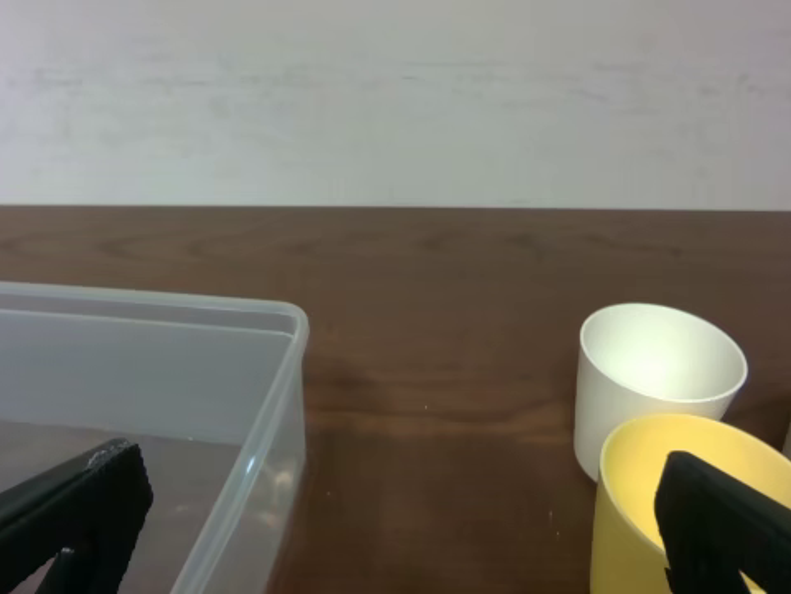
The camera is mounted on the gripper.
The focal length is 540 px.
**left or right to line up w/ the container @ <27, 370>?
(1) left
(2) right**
(1)

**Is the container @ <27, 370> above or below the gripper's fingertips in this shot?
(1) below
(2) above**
(2)

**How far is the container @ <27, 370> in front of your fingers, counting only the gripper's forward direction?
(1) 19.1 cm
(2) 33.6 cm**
(1)

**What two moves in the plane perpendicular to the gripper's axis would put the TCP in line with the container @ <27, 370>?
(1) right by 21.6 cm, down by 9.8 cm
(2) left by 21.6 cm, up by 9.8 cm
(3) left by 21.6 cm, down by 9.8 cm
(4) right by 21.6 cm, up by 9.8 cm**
(3)

